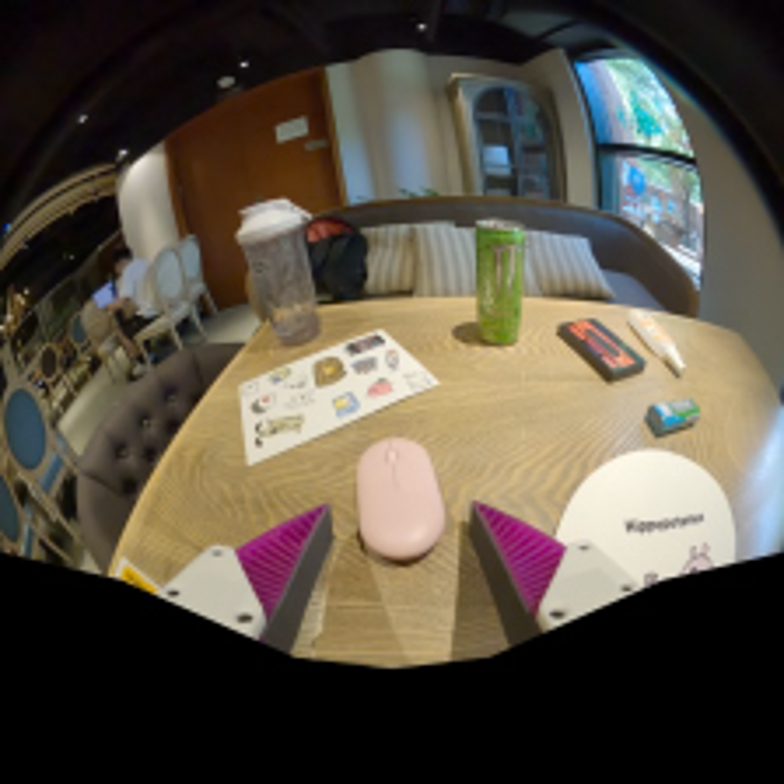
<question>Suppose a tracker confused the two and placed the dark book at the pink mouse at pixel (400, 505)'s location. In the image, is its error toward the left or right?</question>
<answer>left</answer>
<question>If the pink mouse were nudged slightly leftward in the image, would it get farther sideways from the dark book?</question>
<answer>yes</answer>
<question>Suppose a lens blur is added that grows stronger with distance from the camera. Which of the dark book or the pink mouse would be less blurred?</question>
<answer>the pink mouse</answer>
